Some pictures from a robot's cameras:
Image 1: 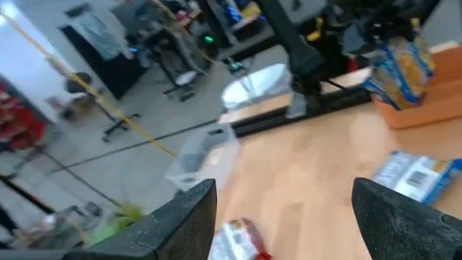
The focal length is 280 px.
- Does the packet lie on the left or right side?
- right
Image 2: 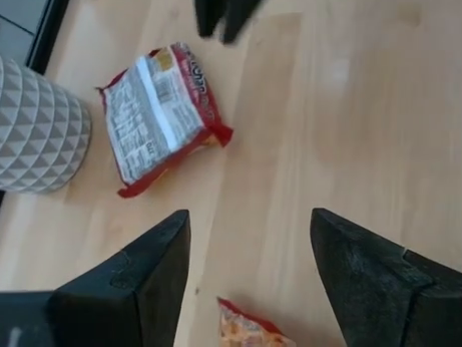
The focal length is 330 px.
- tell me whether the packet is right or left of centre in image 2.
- left
